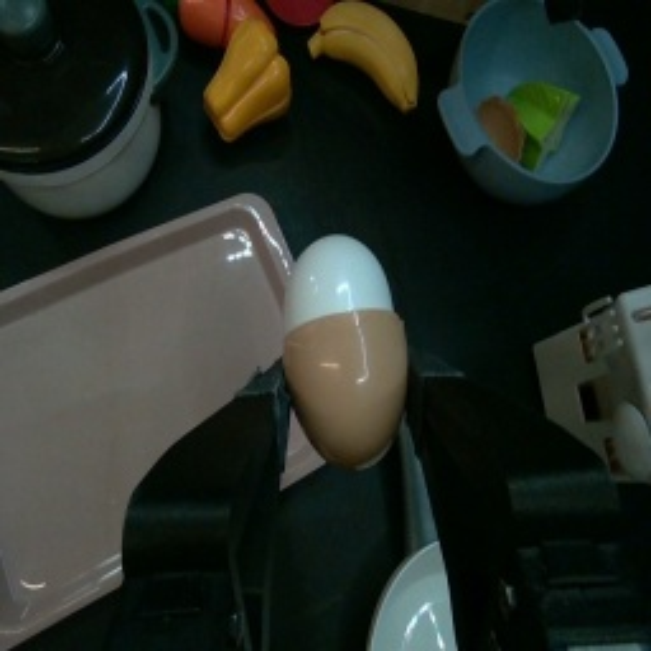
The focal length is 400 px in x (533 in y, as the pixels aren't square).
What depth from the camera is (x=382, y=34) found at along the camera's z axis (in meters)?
0.332

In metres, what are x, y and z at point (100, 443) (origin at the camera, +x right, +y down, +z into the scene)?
(-0.142, 0.056, 0.248)

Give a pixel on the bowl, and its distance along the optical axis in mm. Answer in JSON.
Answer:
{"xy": [537, 102], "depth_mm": 323}

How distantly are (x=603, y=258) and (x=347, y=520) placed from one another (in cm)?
28.2

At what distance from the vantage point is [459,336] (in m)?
0.305

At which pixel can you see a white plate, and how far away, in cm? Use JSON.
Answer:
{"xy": [420, 606], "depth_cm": 24.9}

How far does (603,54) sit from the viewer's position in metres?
0.314

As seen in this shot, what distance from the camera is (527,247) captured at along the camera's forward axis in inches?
13.22

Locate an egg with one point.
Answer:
(344, 344)

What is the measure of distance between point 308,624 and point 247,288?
0.555 feet

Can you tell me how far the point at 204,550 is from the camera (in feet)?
0.231

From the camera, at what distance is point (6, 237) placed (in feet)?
0.892

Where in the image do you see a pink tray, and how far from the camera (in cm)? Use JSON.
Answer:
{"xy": [113, 382], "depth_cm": 25.8}

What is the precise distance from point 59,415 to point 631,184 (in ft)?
1.620

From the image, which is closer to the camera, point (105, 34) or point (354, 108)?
point (105, 34)

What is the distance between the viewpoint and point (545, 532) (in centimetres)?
7.1

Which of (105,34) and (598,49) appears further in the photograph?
(598,49)

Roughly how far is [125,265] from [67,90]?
0.088 m

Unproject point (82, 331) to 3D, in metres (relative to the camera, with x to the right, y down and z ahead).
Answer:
(-0.162, 0.004, 0.263)

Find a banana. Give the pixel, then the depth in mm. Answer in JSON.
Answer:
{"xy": [370, 47], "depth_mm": 332}

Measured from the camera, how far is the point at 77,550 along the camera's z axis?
0.232 m
